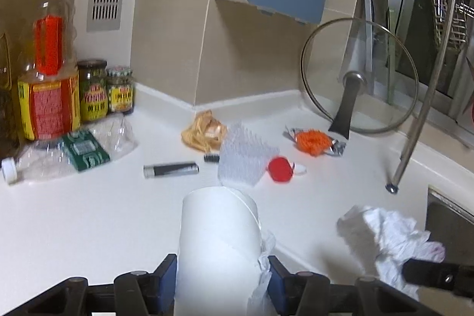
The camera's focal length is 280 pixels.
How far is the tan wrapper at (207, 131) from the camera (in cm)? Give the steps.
Physical size ≈ 7.0 cm
Edge pixels: (193, 149), (217, 119)
Apparent size = √((217 − 193)² + (149 − 119)²) = 38 px
Depth = focal length × physical size ÷ apparent size = 280 × 7.0 ÷ 38 = 51.6 cm
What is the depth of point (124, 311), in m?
0.074
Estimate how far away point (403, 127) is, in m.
0.665
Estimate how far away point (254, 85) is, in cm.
62.1
